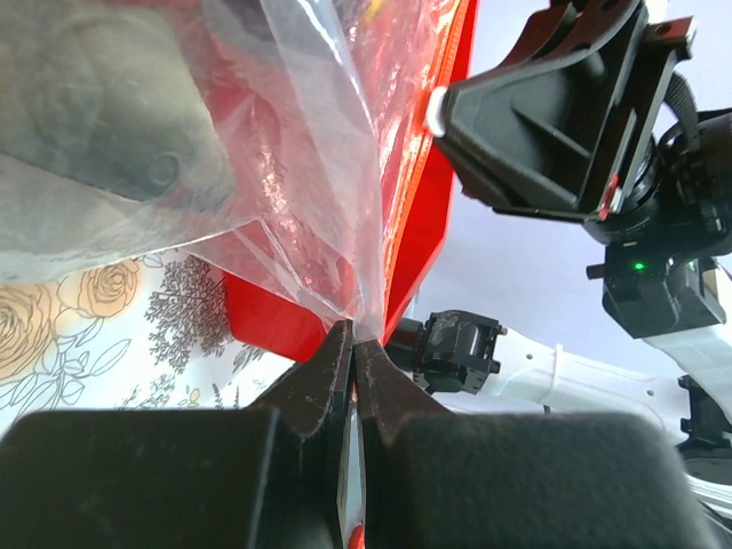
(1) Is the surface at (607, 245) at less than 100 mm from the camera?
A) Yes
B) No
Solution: B
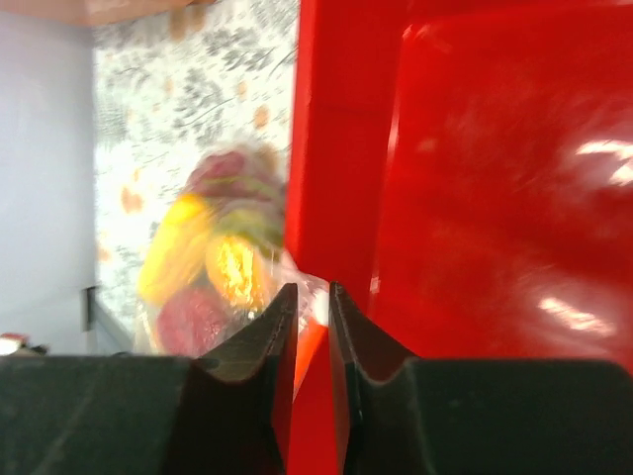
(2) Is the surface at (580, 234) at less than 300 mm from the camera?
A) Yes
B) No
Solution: A
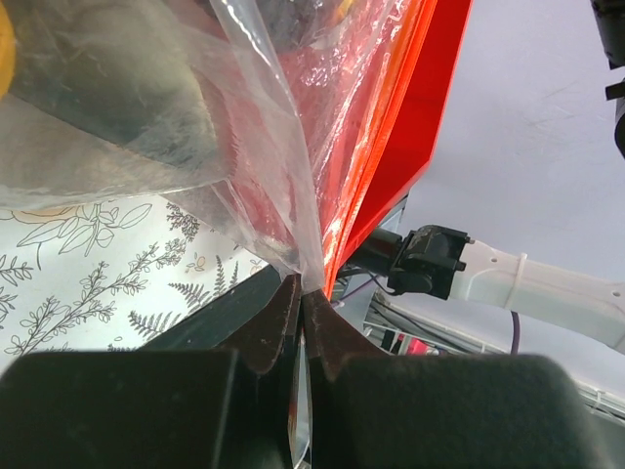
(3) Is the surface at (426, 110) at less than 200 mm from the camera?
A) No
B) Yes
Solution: A
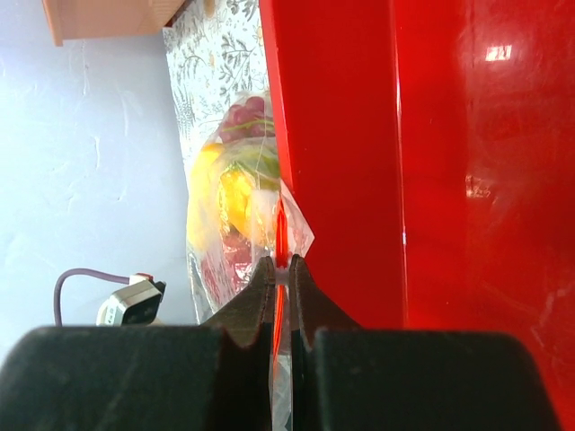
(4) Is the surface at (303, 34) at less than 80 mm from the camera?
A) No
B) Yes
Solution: A
